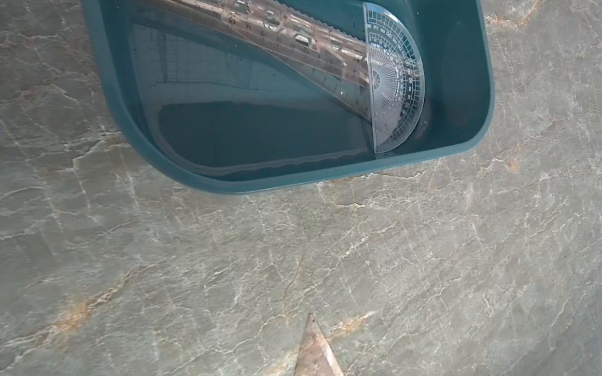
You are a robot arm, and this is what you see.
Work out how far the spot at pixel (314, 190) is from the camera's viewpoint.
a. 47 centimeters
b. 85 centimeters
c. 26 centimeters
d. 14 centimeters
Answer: c
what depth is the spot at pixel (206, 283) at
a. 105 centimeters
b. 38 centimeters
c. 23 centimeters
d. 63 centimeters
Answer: c
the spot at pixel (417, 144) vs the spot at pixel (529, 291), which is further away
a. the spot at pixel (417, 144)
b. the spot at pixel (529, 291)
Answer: b
